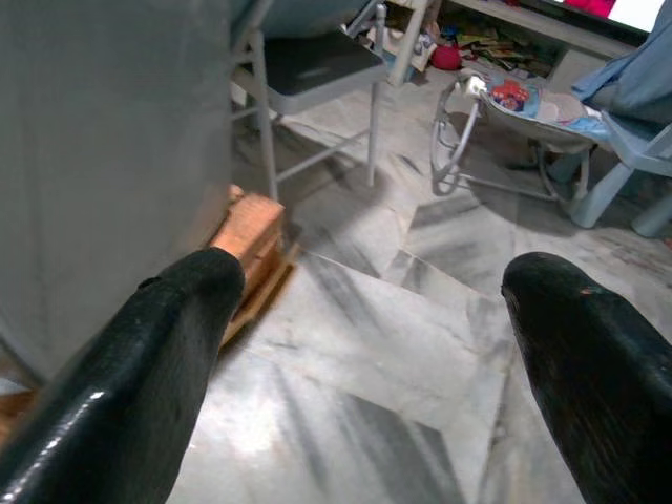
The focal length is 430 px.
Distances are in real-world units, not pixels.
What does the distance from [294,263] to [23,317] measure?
670mm

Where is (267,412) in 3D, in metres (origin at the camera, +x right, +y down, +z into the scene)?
(-0.130, 0.311, 0.807)

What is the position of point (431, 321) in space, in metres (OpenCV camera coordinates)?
(0.226, 0.176, 1.015)

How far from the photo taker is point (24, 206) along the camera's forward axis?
0.374 m

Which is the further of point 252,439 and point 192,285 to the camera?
point 252,439

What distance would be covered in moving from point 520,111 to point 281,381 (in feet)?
4.261

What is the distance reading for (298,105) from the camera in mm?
867

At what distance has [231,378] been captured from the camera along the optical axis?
2.739 ft

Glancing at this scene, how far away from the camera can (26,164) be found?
1.185 ft

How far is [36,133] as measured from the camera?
360 millimetres

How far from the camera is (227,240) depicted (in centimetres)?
81.5

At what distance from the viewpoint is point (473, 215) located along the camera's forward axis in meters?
1.318

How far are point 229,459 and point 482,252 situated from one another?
33.30 inches

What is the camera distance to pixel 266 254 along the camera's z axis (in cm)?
90.5

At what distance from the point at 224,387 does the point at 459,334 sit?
1.787ft

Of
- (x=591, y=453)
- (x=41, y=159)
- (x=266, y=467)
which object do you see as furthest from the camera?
(x=266, y=467)

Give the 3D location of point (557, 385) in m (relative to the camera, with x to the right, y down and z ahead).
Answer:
(0.042, 0.026, 0.080)

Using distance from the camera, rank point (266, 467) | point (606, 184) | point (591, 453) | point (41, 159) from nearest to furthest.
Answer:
point (591, 453), point (41, 159), point (266, 467), point (606, 184)

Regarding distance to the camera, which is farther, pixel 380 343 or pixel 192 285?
pixel 380 343

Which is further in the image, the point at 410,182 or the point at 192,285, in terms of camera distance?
the point at 410,182

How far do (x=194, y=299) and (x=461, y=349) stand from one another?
3.225 feet

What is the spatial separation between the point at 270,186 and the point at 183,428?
35.61 inches

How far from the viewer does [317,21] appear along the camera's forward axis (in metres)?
0.952
